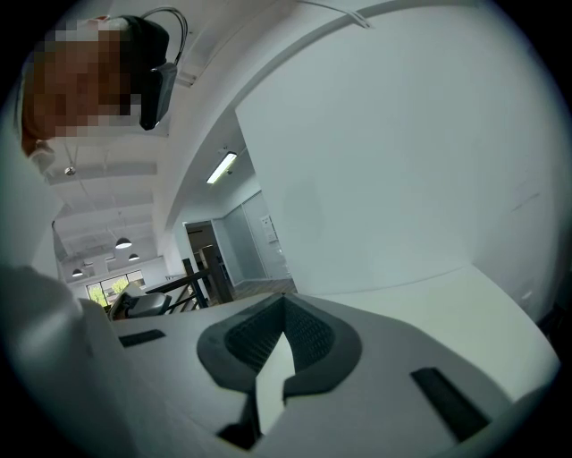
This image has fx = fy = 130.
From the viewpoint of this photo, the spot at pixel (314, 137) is 56.8 centimetres away.
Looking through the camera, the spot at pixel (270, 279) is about 434.9 centimetres away.
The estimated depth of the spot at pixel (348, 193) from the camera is 53.5 centimetres.
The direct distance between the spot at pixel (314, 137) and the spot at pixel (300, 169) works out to 17.1 centimetres.
